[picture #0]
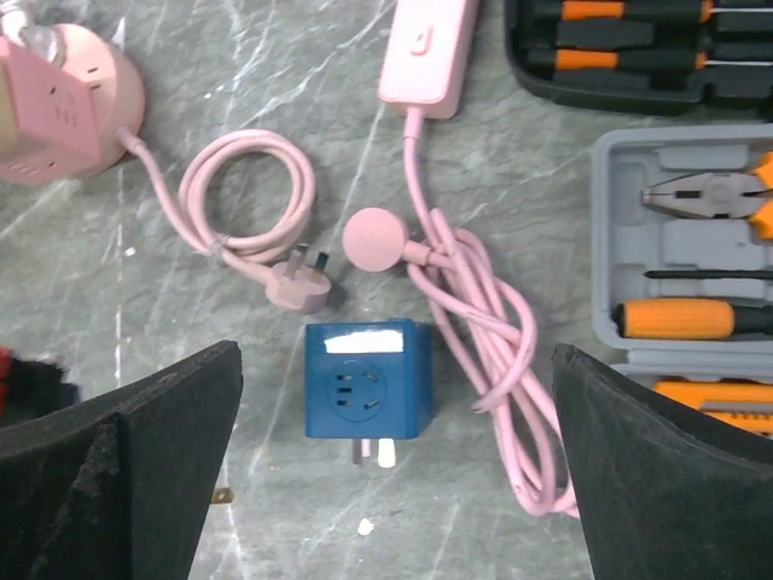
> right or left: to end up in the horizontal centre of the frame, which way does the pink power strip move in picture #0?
Right
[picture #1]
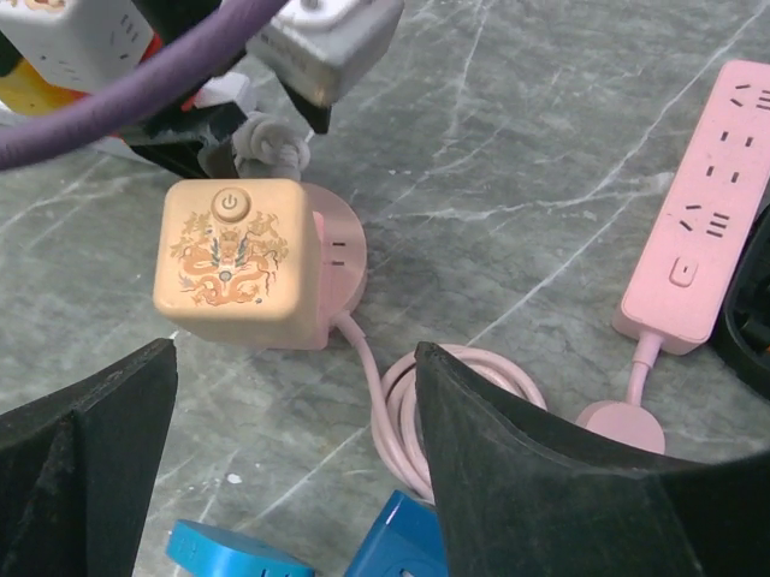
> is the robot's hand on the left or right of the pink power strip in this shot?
Left
